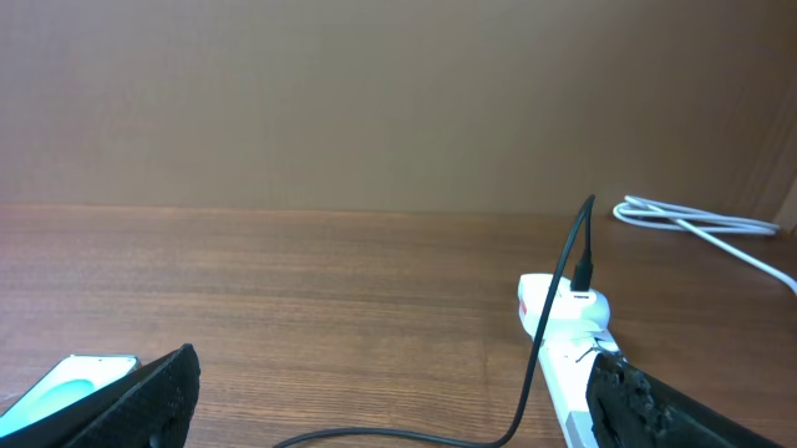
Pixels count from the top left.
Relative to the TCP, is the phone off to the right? No
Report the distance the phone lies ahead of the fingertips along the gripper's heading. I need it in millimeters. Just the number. 173
